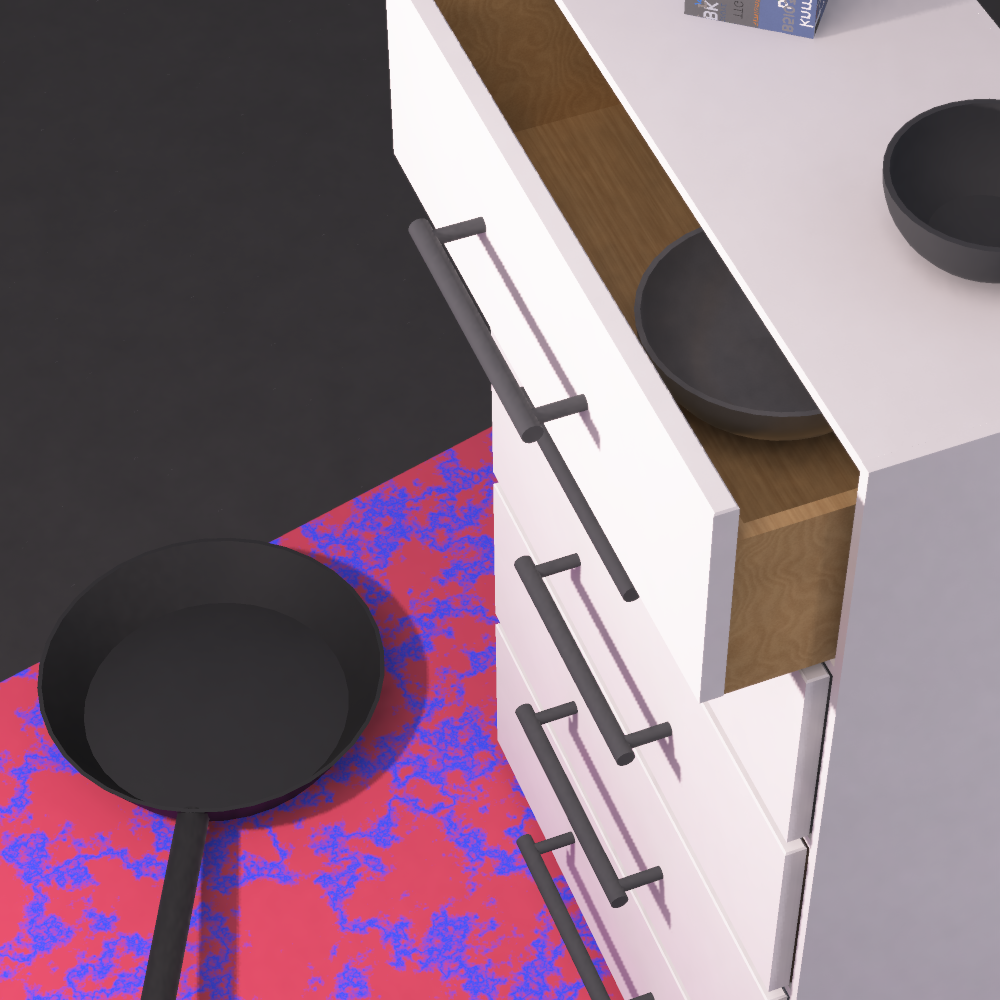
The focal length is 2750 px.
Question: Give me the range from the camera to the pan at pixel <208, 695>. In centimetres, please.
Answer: About 194 cm

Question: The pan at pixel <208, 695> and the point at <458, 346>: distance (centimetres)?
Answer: About 118 cm

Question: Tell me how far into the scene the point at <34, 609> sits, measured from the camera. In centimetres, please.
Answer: About 283 cm

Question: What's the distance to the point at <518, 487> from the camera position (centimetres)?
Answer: About 165 cm

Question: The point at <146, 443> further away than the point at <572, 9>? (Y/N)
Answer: Y

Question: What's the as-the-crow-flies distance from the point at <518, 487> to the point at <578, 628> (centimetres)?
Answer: About 10 cm

